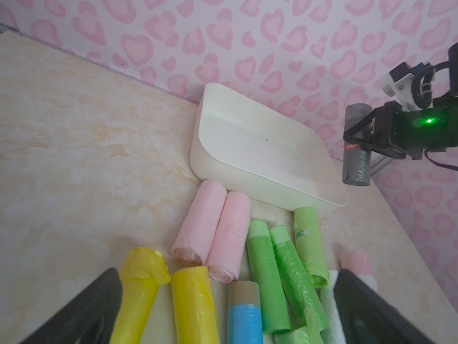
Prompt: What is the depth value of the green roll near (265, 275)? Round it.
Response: 32 cm

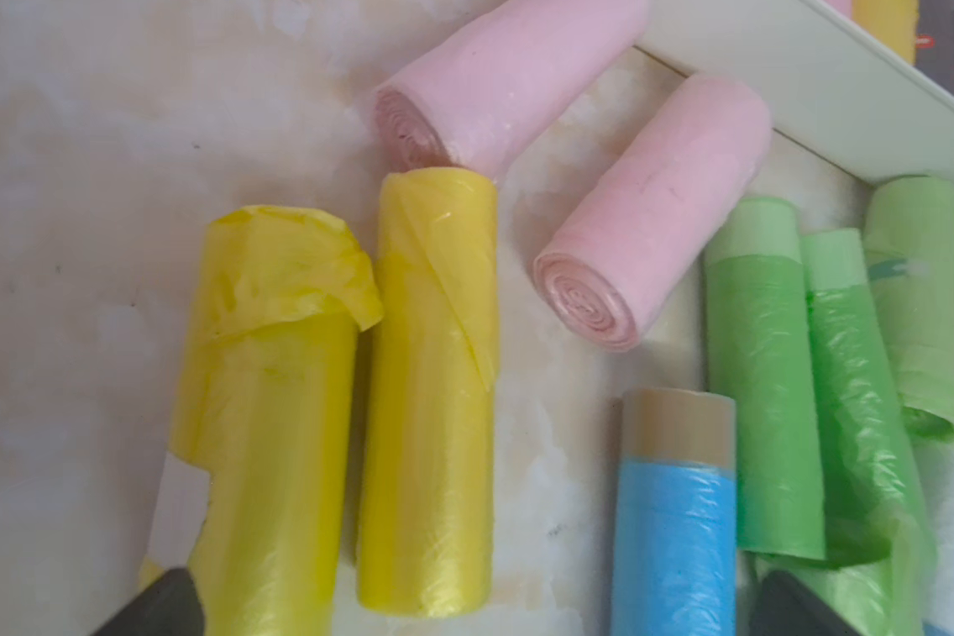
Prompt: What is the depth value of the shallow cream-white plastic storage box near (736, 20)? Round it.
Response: 26 cm

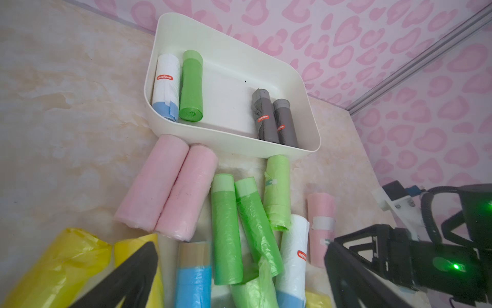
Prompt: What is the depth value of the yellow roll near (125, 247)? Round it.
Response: 19 cm

